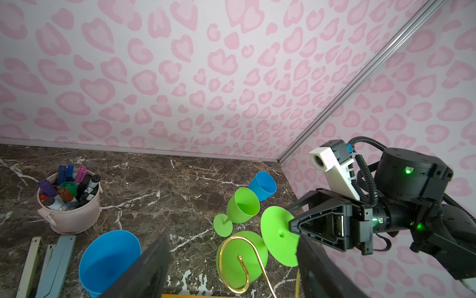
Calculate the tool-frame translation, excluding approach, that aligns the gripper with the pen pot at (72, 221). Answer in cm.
It's 33.3 cm left and 19.4 cm down.
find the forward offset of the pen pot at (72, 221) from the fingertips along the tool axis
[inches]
Approx. 7.1 in.
